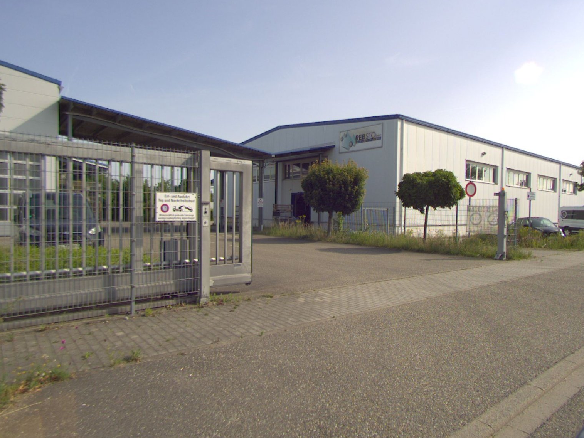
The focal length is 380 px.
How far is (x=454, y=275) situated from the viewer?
908 centimetres

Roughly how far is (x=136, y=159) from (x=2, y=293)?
2.19 meters

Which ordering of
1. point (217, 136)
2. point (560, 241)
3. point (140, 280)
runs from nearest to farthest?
1. point (140, 280)
2. point (560, 241)
3. point (217, 136)

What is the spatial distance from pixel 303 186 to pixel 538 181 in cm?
3165

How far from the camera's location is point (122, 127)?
20.9 metres

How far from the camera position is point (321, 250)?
46.7ft

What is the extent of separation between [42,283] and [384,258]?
9.36 metres

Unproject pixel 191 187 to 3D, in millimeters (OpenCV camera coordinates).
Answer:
(-1532, -468, 5914)

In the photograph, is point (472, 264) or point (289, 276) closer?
point (289, 276)

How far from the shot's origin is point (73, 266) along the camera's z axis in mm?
5040

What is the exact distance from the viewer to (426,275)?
349 inches

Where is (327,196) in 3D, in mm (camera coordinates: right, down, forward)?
(1757, -1073, 18724)

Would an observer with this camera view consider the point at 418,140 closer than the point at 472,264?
No

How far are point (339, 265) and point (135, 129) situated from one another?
52.3 ft

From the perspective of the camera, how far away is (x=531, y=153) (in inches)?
1491

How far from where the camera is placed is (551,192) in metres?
41.5

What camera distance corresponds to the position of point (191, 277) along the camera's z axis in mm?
5891

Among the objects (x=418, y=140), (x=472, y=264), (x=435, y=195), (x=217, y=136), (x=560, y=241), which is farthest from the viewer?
(x=418, y=140)

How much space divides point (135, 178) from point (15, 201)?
4.53ft

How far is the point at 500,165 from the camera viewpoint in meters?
33.7

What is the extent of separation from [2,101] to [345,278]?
263 inches

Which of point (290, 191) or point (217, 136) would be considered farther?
point (290, 191)

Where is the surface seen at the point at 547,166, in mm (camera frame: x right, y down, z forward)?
(27851, -5496, 40814)
